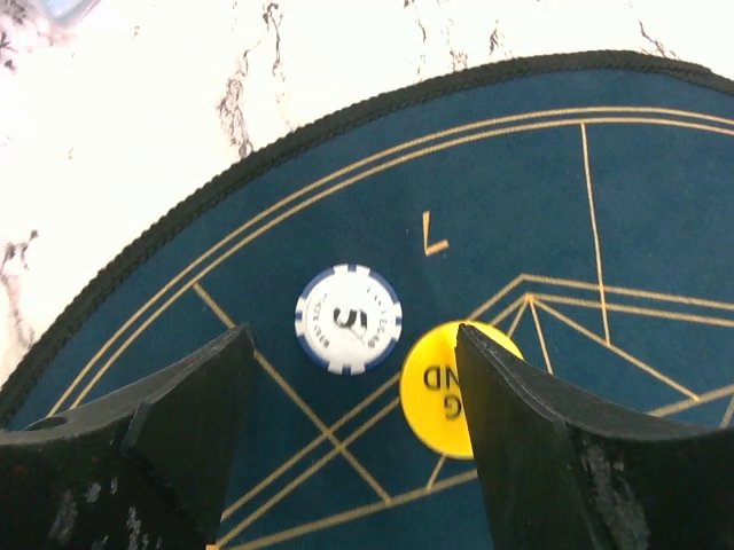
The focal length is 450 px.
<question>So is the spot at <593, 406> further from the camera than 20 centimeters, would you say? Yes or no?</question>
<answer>no</answer>
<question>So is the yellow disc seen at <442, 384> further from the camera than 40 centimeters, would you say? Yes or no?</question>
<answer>no</answer>
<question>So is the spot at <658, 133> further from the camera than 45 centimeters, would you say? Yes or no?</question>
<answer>no</answer>
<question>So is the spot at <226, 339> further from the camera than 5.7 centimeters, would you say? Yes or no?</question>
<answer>yes</answer>
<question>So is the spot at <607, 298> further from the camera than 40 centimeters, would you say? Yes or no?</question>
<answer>no</answer>
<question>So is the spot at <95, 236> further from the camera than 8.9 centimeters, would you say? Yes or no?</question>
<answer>yes</answer>
